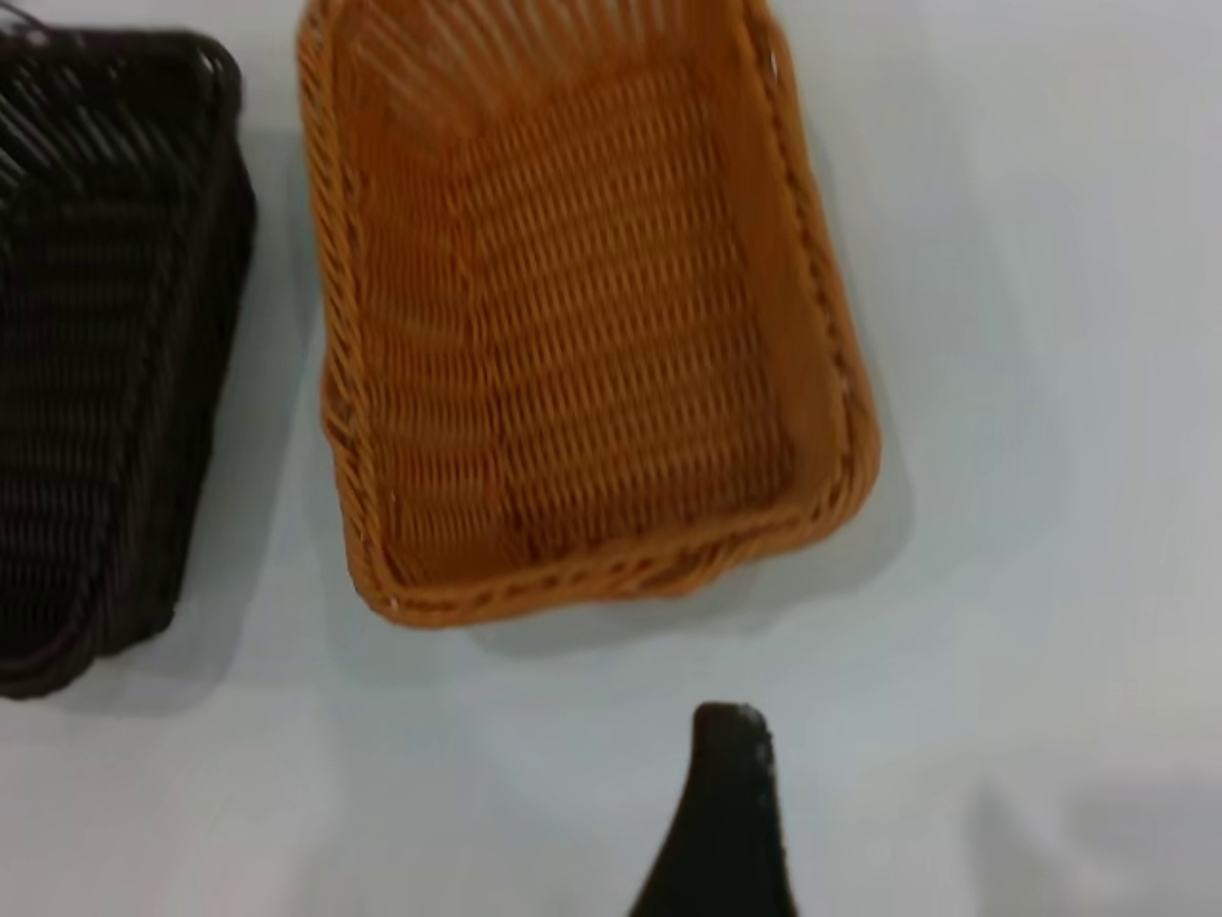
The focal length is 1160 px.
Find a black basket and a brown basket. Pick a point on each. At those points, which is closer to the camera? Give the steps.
Black basket: at (125, 182), depth ~ 60.6 cm
Brown basket: at (596, 390), depth ~ 49.2 cm
Comparison: 49.2 < 60.6
Answer: brown basket
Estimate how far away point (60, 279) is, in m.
0.601
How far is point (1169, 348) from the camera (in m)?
0.437
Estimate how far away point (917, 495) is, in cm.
44.9
